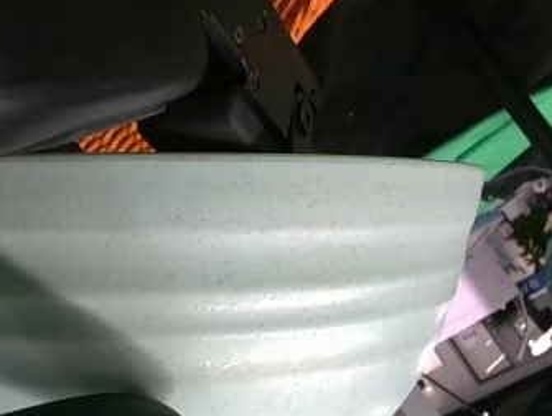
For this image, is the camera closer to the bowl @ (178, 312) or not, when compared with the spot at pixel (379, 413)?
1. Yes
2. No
1
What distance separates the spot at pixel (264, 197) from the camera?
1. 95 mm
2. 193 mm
1
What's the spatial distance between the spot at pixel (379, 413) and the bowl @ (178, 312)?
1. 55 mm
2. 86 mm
1
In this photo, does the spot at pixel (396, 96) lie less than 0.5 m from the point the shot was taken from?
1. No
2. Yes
1
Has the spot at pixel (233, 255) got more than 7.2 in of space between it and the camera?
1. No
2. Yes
1
